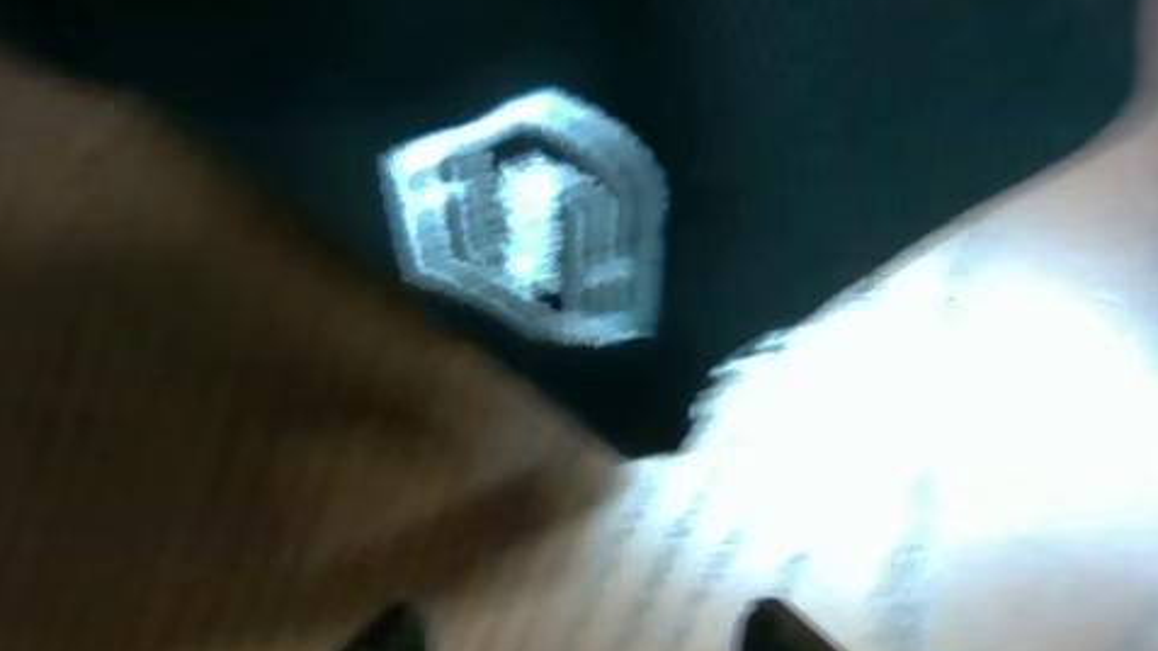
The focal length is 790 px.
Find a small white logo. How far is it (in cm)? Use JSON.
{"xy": [523, 190], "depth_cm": 10.7}
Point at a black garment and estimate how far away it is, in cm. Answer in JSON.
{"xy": [853, 69], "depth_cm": 11.3}
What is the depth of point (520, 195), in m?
0.107
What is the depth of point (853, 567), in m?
0.134
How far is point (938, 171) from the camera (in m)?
0.120
